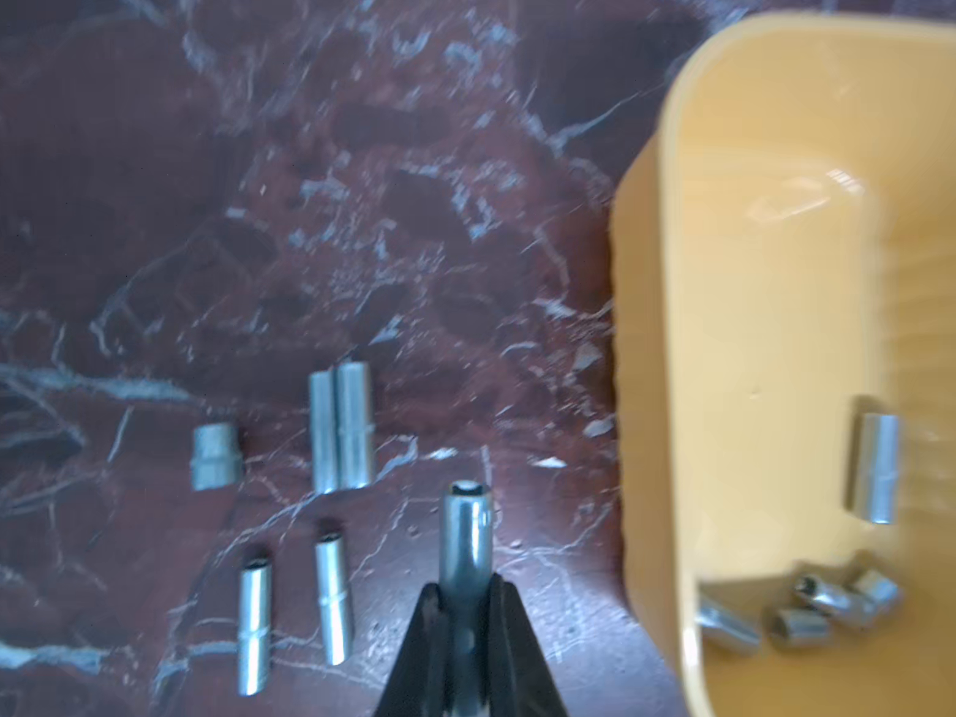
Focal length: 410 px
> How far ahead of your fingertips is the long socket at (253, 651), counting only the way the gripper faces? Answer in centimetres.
3.6 cm.
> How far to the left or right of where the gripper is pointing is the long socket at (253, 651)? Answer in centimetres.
Left: 8.5 cm.
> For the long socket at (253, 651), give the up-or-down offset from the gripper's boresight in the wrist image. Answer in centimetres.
Down: 8.1 cm.
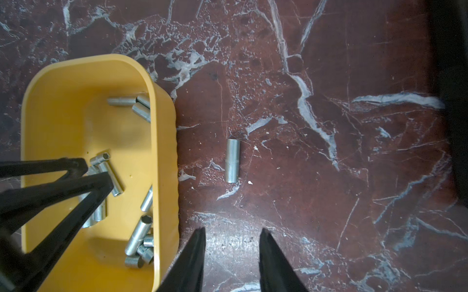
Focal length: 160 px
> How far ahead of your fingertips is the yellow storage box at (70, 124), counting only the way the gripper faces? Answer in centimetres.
14.4 cm.
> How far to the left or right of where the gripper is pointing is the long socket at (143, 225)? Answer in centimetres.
Left: 10.9 cm.
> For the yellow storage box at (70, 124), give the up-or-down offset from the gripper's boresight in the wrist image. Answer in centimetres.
Up: 1.1 cm.
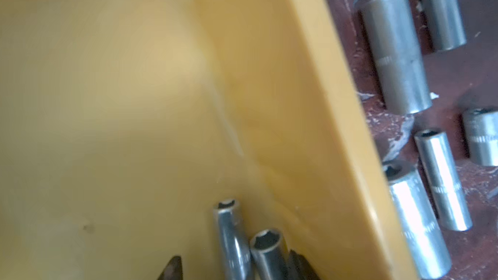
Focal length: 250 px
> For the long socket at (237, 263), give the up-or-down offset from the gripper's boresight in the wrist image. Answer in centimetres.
Up: 0.2 cm.
